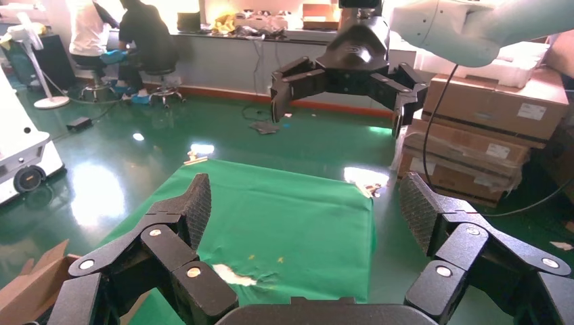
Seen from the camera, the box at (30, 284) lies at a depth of 20.5 inches.
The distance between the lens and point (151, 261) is 3.9 inches.
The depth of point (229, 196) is 32.4 inches.
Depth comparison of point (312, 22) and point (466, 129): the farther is point (312, 22).
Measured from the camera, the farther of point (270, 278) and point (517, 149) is point (517, 149).
